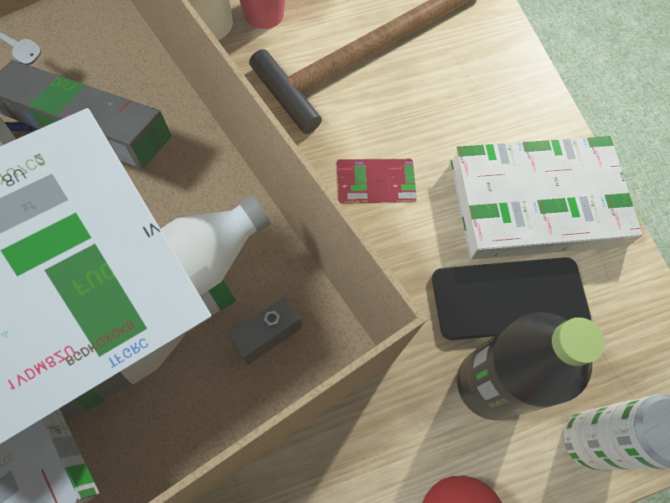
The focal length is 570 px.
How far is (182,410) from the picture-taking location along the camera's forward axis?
0.535 meters

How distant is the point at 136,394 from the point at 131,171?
23.8 centimetres

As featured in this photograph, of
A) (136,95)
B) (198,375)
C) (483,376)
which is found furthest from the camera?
(136,95)

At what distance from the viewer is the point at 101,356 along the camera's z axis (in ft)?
1.206

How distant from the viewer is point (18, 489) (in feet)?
1.374

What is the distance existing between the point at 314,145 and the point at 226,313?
214 millimetres

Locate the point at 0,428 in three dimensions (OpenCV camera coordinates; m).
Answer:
(-0.202, 0.107, 0.347)

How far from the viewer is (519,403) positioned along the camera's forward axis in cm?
44.7

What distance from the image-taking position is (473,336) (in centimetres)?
57.0

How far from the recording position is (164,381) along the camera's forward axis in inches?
21.40

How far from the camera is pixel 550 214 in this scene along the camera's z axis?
598 millimetres

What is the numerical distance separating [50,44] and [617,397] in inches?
28.88

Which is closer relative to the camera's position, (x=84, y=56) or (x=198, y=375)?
(x=198, y=375)

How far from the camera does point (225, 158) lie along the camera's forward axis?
0.633 metres

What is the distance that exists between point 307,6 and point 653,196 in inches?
43.09

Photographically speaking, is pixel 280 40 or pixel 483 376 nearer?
pixel 483 376

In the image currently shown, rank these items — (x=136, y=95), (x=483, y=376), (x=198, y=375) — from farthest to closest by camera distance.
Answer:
1. (x=136, y=95)
2. (x=198, y=375)
3. (x=483, y=376)

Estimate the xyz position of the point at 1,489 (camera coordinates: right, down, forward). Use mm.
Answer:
(-246, 175, 422)

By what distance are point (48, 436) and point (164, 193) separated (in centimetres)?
27.7

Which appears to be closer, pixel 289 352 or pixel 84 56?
pixel 289 352

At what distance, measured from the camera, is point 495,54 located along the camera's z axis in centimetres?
70.7

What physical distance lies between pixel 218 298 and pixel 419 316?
21.0cm

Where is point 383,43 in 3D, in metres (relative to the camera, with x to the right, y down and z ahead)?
(0.058, -0.247, 0.682)
